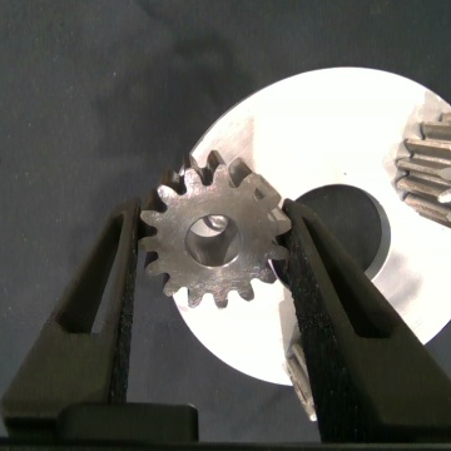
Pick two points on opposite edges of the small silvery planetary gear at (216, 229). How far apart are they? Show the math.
Real size ≈ 3.8 cm
Endpoints: (163, 274), (270, 185)
Size in pixels = √((270 - 163)² + (274 - 185)²) = 139 px
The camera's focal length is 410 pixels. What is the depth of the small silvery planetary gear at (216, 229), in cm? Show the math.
Distance from the camera = focal length × real size / size in pixels = 410 × 3.8 / 139 = 11.2 cm
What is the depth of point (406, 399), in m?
0.07
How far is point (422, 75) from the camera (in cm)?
15.8
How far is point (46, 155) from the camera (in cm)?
15.8
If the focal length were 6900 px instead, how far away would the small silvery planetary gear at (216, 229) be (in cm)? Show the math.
Distance from the camera = focal length × real size / size in pixels = 6900 × 3.8 / 139 = 188.6 cm
